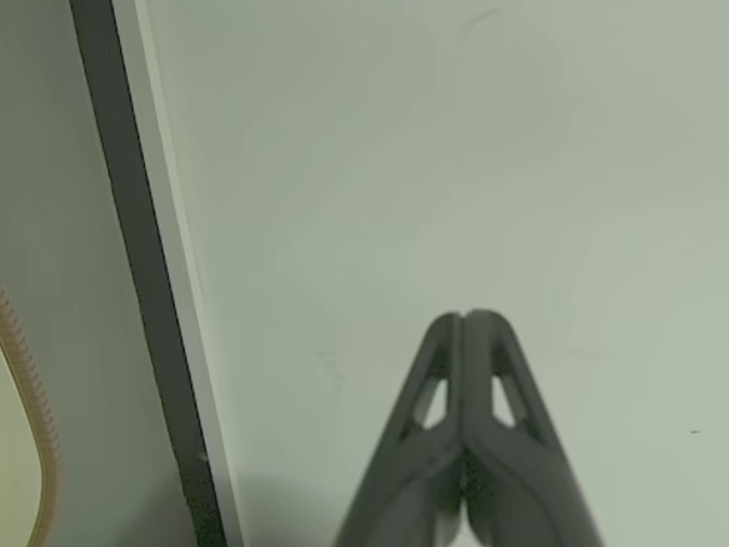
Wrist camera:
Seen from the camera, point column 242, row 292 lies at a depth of 0.752 meters.
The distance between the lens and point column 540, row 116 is 0.573 meters.
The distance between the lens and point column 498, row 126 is 0.588 meters.
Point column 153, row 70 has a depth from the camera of 0.649 meters.
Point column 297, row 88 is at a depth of 0.628 meters.
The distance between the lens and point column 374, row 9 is 0.580 meters.
